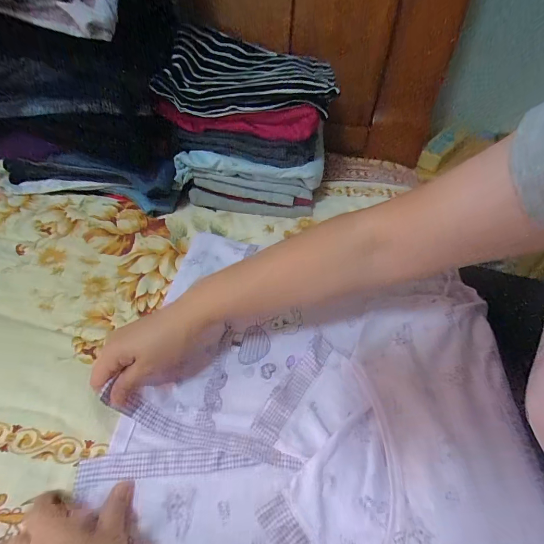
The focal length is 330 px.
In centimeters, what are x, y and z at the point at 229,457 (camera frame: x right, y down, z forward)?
(-4.1, 18.1, 32.4)

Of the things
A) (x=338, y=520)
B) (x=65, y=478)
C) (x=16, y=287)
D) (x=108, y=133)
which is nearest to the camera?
(x=338, y=520)

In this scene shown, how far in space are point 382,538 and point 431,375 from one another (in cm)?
17.1

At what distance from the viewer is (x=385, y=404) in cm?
35.4

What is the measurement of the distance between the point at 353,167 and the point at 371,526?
0.585 metres

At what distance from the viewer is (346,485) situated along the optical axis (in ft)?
0.996

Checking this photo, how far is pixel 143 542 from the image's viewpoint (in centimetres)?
27.5

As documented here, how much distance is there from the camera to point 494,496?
0.996 feet

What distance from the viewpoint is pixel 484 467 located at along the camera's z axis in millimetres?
317

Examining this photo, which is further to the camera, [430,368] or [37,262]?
[37,262]

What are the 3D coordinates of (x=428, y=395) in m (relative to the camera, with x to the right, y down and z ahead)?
(0.172, 0.135, 0.364)

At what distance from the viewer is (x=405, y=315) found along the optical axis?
1.420ft

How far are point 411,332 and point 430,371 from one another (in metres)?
0.051

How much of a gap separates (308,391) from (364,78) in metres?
0.574

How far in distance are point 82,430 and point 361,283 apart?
1.071ft

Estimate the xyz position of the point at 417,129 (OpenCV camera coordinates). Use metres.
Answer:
(0.360, -0.353, 0.820)

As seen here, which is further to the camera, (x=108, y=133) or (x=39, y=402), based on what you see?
(x=108, y=133)

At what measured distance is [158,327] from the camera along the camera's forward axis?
1.054 ft

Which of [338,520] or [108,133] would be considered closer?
[338,520]

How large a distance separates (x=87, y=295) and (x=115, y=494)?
0.861 ft

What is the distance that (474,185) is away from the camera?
0.271 metres

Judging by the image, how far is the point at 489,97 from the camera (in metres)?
0.755

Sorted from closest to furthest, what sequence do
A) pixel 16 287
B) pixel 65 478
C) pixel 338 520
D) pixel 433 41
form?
pixel 338 520 → pixel 65 478 → pixel 16 287 → pixel 433 41
